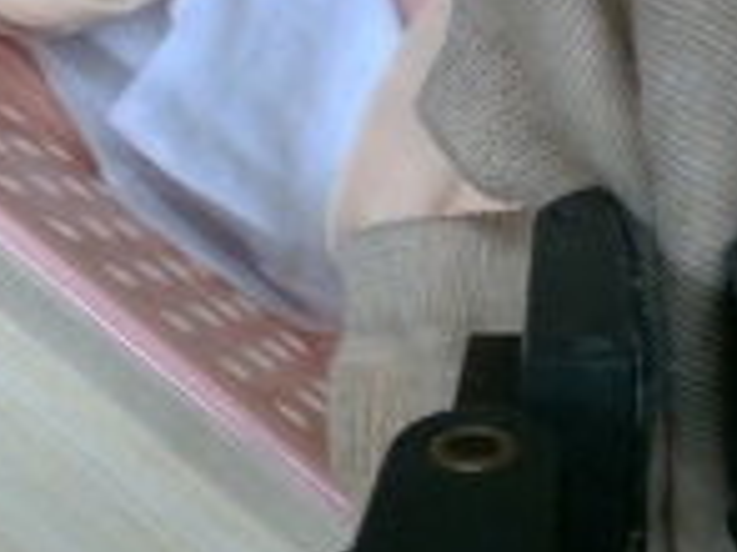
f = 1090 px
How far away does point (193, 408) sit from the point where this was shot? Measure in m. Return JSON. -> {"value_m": 0.304}
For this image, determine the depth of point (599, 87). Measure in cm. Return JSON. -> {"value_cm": 10.8}
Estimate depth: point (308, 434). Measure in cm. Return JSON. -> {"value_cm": 22.6}
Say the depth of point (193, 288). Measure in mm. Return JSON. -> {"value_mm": 259}
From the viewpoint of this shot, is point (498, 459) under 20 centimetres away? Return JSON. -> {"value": true}
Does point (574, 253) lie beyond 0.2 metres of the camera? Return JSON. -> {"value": false}
